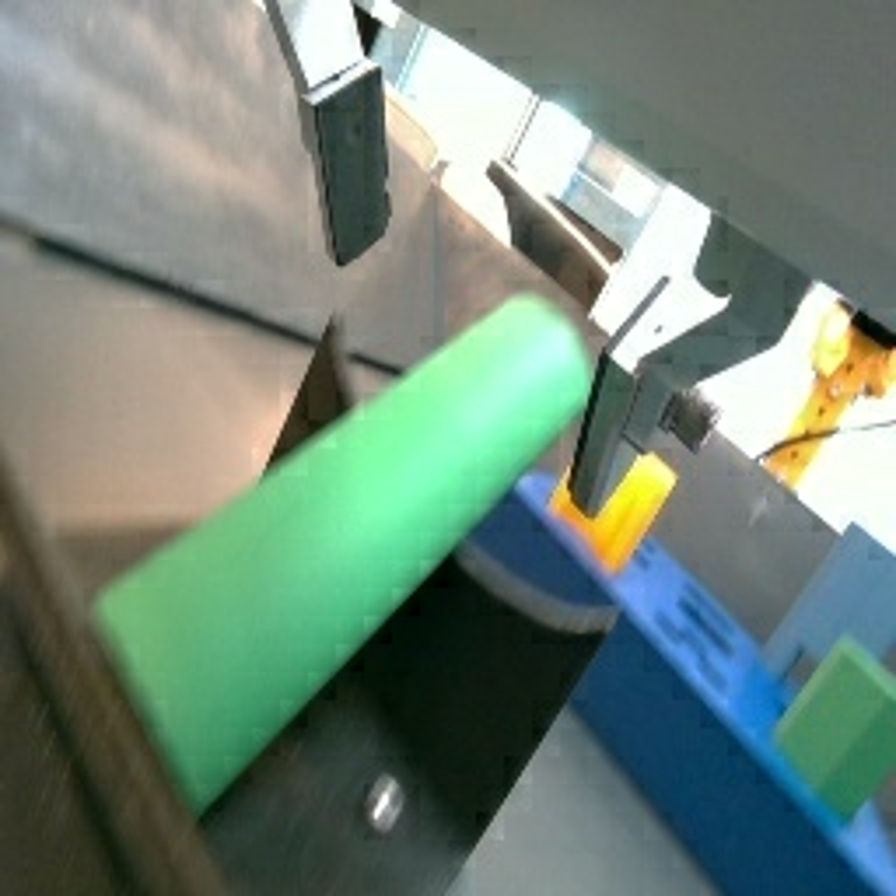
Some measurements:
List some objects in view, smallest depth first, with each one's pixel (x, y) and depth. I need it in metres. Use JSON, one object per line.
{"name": "green cylinder", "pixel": [218, 642], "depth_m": 0.109}
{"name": "black metal bracket", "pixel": [411, 754], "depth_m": 0.171}
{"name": "green block", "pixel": [838, 733], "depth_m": 0.249}
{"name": "blue plastic tray", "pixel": [680, 694], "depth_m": 0.258}
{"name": "yellow block", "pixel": [624, 519], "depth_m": 0.304}

